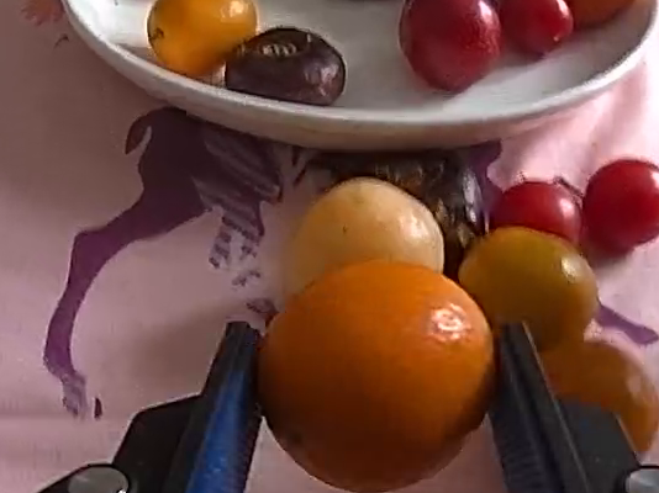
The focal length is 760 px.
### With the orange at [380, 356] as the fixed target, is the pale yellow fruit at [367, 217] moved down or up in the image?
Down.

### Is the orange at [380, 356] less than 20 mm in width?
No.

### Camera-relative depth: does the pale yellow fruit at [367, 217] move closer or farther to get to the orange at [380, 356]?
Closer.

